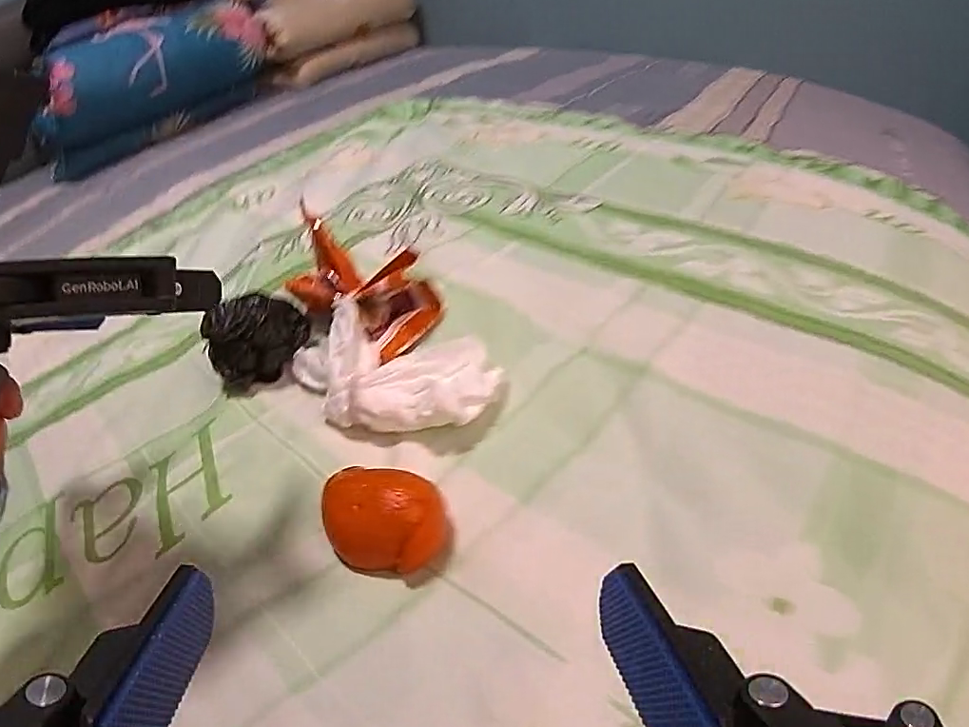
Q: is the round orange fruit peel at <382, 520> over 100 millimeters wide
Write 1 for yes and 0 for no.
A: 0
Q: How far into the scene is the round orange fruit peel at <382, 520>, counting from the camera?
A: 248 millimeters
